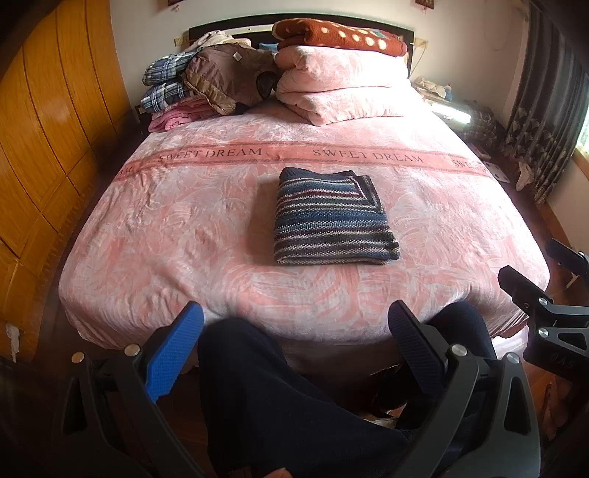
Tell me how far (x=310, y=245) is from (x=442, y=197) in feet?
1.61

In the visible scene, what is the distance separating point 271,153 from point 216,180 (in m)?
0.21

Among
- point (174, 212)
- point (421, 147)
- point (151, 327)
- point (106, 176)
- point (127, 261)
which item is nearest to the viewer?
point (151, 327)

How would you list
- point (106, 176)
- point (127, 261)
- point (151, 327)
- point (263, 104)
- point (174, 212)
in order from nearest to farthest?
point (151, 327), point (127, 261), point (174, 212), point (263, 104), point (106, 176)

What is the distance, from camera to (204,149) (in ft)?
2.45

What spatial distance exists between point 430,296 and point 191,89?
1.20 m

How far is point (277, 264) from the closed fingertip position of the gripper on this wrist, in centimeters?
34.1

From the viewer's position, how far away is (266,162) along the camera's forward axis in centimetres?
68.8

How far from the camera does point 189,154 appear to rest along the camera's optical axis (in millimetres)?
736

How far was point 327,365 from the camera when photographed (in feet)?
1.65

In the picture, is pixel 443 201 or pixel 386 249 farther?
pixel 443 201

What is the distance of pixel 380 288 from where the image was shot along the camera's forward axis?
0.43 meters

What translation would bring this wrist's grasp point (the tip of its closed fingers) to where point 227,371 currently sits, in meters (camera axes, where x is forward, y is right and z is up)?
(0.152, -0.100, -0.156)

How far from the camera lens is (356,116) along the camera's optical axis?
0.87 meters

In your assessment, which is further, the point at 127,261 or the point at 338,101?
the point at 338,101

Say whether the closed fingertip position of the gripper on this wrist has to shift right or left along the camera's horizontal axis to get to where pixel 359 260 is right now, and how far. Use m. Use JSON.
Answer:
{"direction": "right", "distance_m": 0.132}

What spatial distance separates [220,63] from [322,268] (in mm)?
1001

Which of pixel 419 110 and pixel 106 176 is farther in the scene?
pixel 106 176

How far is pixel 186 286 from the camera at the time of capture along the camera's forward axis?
0.41 meters

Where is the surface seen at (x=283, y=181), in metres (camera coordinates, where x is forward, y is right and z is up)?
(0.546, -0.030, 0.150)

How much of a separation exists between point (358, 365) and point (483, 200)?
0.71 m

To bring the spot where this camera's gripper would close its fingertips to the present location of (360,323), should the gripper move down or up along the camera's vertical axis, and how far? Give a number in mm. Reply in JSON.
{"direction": "down", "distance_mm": 118}

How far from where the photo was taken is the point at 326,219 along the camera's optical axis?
457 millimetres

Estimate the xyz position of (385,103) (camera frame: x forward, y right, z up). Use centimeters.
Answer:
(86.2, 42.5, 65.5)

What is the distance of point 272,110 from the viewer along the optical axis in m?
0.95

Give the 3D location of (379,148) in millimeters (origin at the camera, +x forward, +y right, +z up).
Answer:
(758, 314, 349)

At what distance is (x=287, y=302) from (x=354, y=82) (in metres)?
0.89
